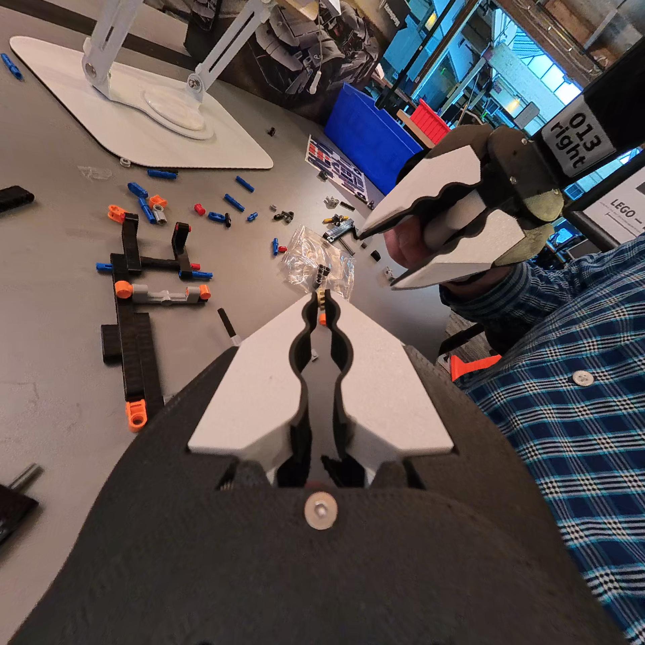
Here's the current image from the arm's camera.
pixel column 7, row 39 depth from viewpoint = 0.24 meters
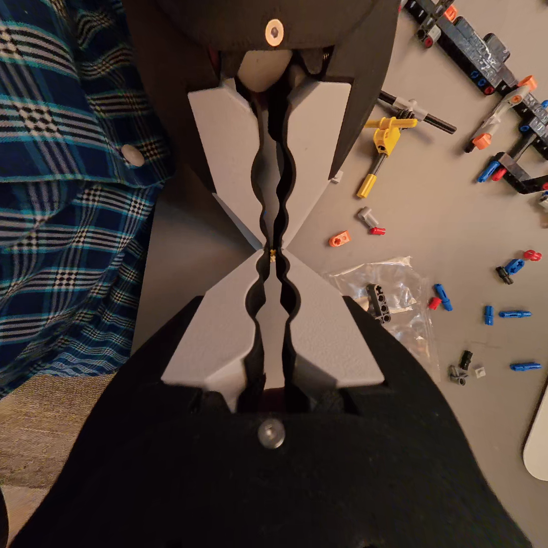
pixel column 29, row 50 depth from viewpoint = 0.06 meters
